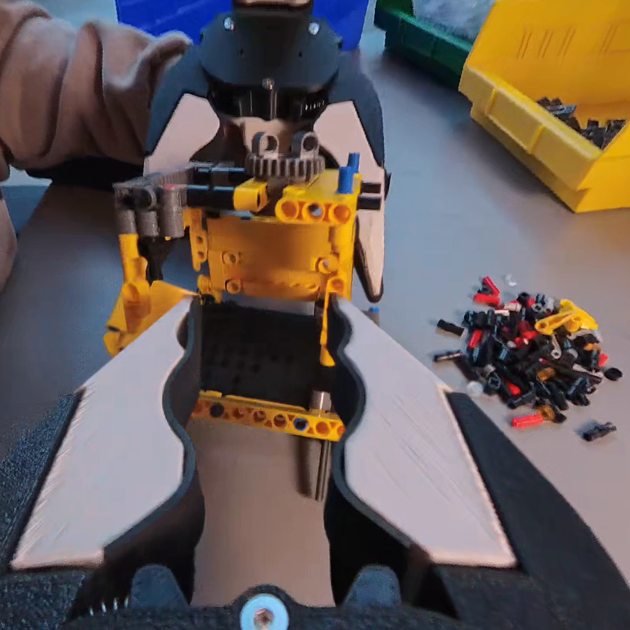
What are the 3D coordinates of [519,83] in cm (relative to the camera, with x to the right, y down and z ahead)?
(20.7, -23.7, 49.3)

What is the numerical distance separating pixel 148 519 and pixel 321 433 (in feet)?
0.35

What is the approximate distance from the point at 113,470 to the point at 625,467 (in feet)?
0.81

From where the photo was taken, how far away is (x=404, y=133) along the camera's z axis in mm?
472

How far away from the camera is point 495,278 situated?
1.047 feet

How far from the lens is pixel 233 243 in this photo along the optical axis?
160 mm

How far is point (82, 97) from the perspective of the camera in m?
0.31

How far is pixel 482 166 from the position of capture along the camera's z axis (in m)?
0.43

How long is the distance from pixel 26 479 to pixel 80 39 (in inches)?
13.94

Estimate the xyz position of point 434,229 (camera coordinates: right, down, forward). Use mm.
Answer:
(90, -65, 356)

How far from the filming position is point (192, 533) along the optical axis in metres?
0.07

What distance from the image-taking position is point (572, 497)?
212 mm

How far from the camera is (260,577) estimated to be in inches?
6.81

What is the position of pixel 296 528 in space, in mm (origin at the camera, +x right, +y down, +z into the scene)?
(-10, 98, 188)

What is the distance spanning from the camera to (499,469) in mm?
78
